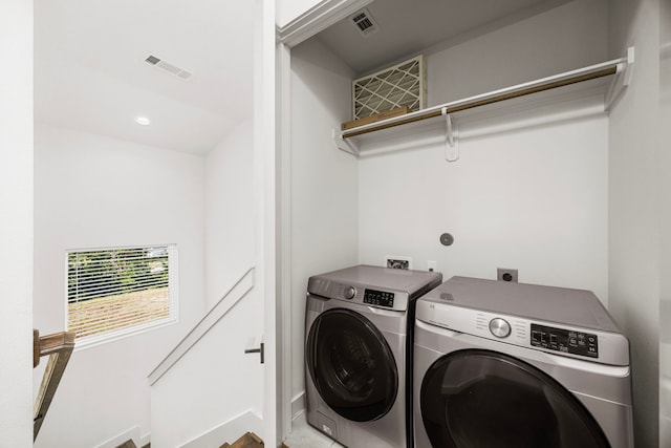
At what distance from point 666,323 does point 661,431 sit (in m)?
0.26

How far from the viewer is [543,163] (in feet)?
4.29

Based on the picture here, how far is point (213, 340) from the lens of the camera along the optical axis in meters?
2.05

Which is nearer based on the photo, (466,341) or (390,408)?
(466,341)

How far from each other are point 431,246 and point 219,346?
1768 millimetres

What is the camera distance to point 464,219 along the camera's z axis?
4.94ft

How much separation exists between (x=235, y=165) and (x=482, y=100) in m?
3.09

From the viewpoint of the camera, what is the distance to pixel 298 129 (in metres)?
1.40

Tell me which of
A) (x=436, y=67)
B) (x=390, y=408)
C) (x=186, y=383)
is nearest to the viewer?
(x=390, y=408)

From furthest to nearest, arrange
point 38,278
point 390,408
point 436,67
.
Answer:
point 38,278, point 436,67, point 390,408

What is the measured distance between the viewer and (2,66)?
792mm

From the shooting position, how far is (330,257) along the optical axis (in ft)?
5.31

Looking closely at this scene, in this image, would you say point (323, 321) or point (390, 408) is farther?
point (323, 321)

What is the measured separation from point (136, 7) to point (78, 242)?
2.62 meters

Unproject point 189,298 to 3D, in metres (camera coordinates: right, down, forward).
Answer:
(-2.21, 1.12, 3.89)

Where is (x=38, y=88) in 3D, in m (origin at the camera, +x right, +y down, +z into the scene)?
(-2.70, -1.23, 2.35)

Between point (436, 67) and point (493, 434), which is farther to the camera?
point (436, 67)

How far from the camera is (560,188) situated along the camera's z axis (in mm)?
1269

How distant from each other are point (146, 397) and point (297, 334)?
3.40m

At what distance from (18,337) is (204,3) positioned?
2094 millimetres

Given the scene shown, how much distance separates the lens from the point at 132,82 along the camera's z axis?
248 cm

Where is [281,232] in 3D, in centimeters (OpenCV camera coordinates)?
(-27, 4, 127)

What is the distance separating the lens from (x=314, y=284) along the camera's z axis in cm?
131
